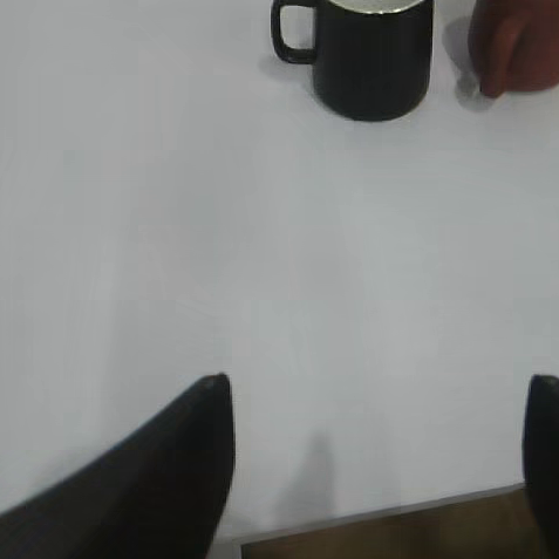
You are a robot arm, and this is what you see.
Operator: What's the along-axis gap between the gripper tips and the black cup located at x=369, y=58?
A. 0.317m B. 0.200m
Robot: A
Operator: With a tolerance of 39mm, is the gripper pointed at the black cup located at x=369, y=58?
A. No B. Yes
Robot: A
